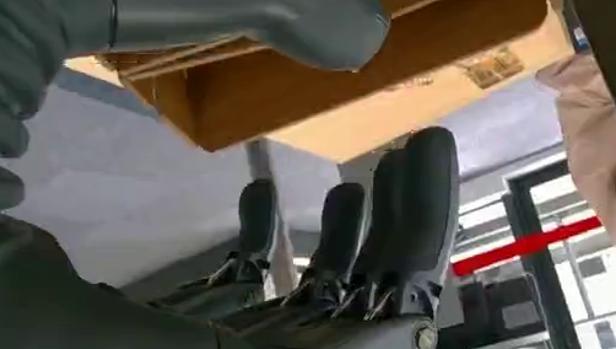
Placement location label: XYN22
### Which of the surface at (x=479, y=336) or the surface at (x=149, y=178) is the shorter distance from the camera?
The surface at (x=479, y=336).

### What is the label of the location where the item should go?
The item should go to the location labelled XYN22.

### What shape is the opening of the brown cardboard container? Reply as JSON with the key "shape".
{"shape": "rectangular"}

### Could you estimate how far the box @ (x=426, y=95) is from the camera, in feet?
1.9 feet.

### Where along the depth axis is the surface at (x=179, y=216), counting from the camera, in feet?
9.8 feet.

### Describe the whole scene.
Dark grey and black robotic fingers fill much of the foreground, with an open cardboard box on a pale grey surface beyond them. The view is tilted, and a red strip crosses in front of a dark-framed structure on the right. Something tan and wrinkled is partly visible at the right edge.

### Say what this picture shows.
A dark robotic hand with several fingers is held close to an open brown cardboard box, seen at a tilted angle.

